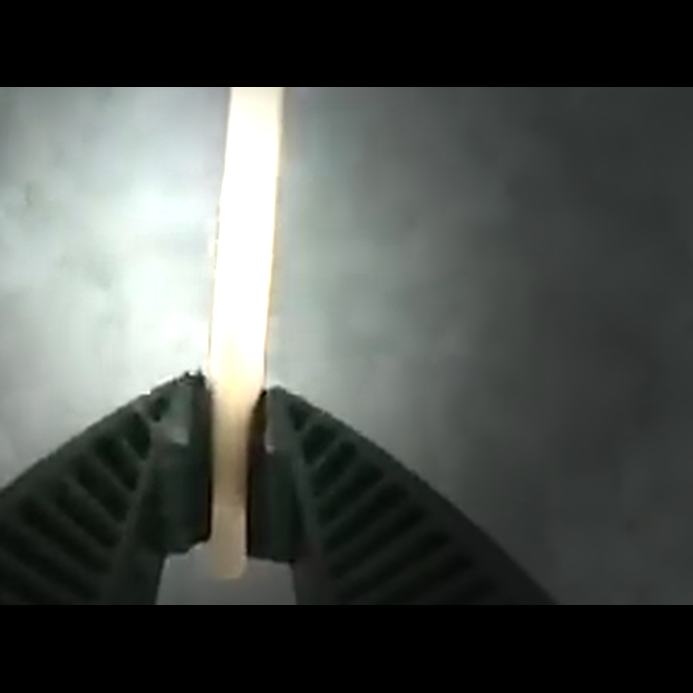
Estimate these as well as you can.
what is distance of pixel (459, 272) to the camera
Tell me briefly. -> It's roughly 6.4 in from the lens.
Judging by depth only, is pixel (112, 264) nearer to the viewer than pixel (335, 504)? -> nope
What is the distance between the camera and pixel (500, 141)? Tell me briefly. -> Close to 6.3 in.
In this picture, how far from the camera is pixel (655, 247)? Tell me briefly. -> The camera is 6.6 in from pixel (655, 247).
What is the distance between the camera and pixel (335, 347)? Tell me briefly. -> Looks like 6.3 in.
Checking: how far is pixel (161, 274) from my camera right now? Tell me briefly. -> The depth is 6.0 in.
